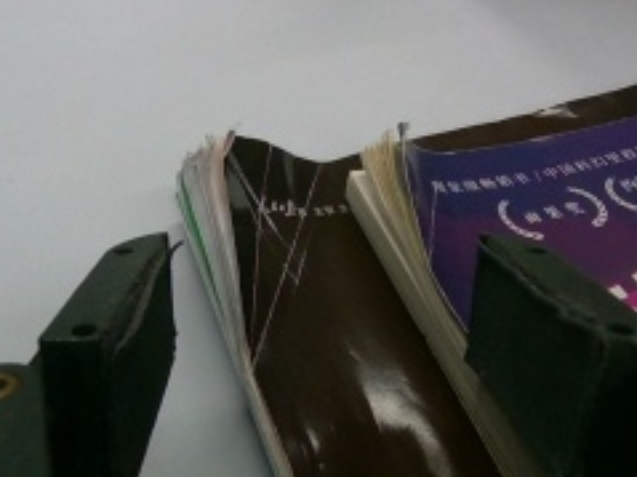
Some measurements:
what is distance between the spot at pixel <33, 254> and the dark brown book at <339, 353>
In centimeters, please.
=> Roughly 8.7 cm.
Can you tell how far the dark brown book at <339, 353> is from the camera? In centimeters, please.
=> Roughly 12.4 cm.
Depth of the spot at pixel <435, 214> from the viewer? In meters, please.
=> Roughly 0.137 m.
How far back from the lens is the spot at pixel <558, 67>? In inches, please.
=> Roughly 8.9 in.
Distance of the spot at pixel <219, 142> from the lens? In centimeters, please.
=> Roughly 13.7 cm.
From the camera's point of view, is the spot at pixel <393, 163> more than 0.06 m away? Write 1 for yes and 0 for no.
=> 1
